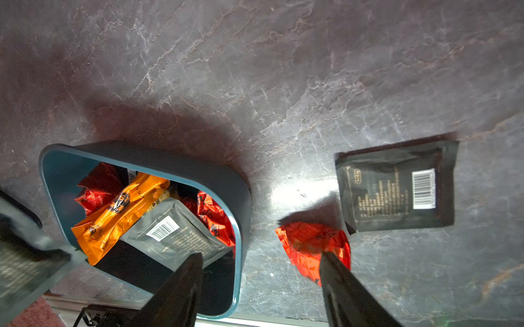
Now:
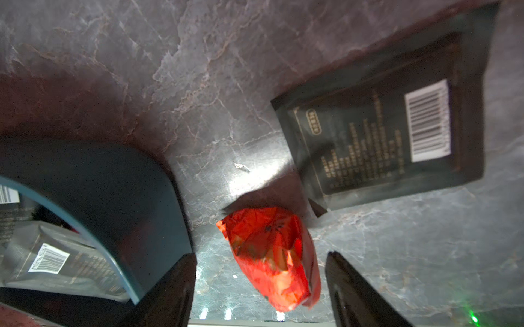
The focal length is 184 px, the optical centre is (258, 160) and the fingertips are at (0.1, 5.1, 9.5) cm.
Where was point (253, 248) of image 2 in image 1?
[312, 247]
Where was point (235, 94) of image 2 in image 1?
[311, 151]
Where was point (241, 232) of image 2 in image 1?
[298, 236]
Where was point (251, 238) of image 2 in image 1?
[307, 241]
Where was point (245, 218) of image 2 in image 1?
[300, 228]
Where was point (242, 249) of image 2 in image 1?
[302, 247]
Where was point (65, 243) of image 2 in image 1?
[181, 218]
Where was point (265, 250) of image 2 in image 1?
[322, 248]
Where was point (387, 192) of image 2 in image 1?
[396, 225]
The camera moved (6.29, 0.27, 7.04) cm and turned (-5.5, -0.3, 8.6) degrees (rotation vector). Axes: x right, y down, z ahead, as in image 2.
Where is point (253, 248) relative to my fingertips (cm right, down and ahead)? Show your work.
In image 1: (312, 247)
Lens distortion: small
With the camera's turn undone = (312, 247) rotated by (5.5, 0.3, -8.6) degrees = (322, 218)
Disparity in x = 322 - 253 = 69 px
Pixels from centre = 322 - 258 = 64 px
Depth = (focal length * move right - pixels from centre * move ahead) / disparity = (184 * 6.29 - 64 * 7.04) / 69 = (1157.36 - 450.56) / 69 = 706.8 / 69 = 10.2 cm
Right of the camera: about -0.3 cm
Down from the camera: about 4.6 cm
From the fingertips = (right, down, depth) - fingertips = (-0.3, 4.6, 10.2) - (0.1, 5.1, 9.5) = (-0.4, -0.5, 0.7) cm
Between the fingers? maybe
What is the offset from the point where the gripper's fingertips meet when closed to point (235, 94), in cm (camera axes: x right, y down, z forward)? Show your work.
In image 1: (311, 151)
Lens distortion: small
With the camera's turn undone = (311, 151) rotated by (5.5, 0.3, -8.6) degrees = (309, 125)
Disparity in x = 309 - 235 = 74 px
Pixels from centre = 309 - 258 = 51 px
Depth = (focal length * move right - pixels from centre * move ahead) / disparity = (184 * 6.29 - 51 * 7.04) / 74 = (1157.36 - 359.04) / 74 = 798.32 / 74 = 10.8 cm
Right of the camera: about -1.4 cm
Down from the camera: about -3.6 cm
From the fingertips = (right, down, depth) - fingertips = (-1.4, -3.6, 10.8) - (0.1, 5.1, 9.5) = (-1.5, -8.7, 1.3) cm
Between the fingers? no
